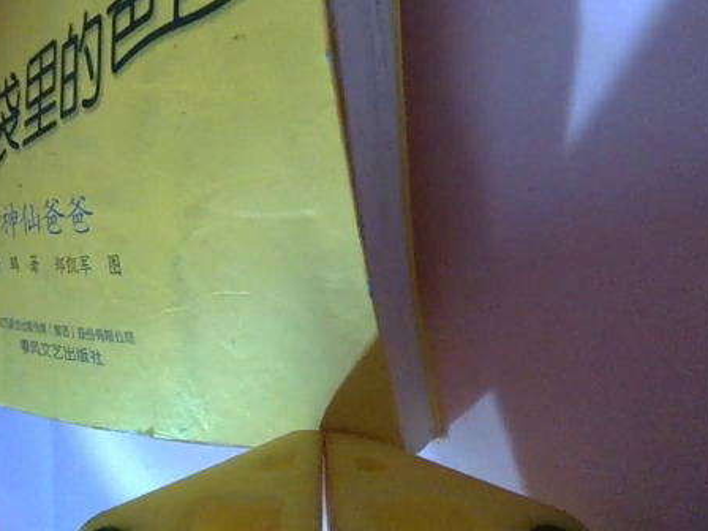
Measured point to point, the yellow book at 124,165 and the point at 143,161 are 6 millimetres apart.
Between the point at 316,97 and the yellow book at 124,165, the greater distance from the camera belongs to the yellow book at 124,165.
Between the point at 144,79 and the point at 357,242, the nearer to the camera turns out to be the point at 357,242.
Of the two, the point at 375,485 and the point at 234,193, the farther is the point at 234,193.
